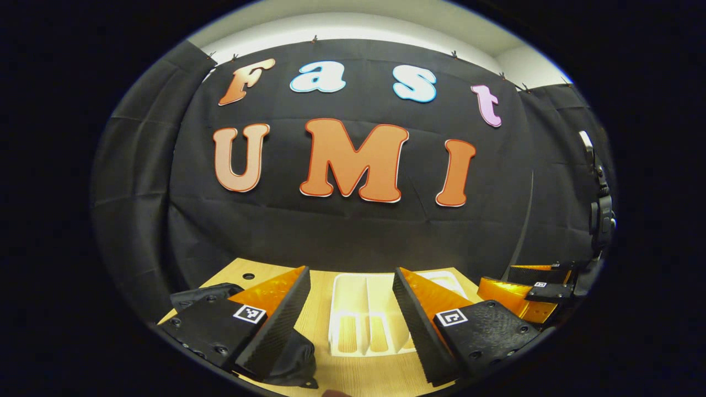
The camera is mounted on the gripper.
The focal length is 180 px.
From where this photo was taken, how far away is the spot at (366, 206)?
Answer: Maybe 26.5 in.
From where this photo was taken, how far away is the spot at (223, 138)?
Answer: Maybe 24.0 in.
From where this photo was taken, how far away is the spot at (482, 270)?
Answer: Maybe 29.3 in.
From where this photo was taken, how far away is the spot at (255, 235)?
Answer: Maybe 27.7 in.
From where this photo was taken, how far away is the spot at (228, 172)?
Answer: Maybe 25.2 in.
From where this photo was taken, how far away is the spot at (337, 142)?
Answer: Maybe 24.4 in.
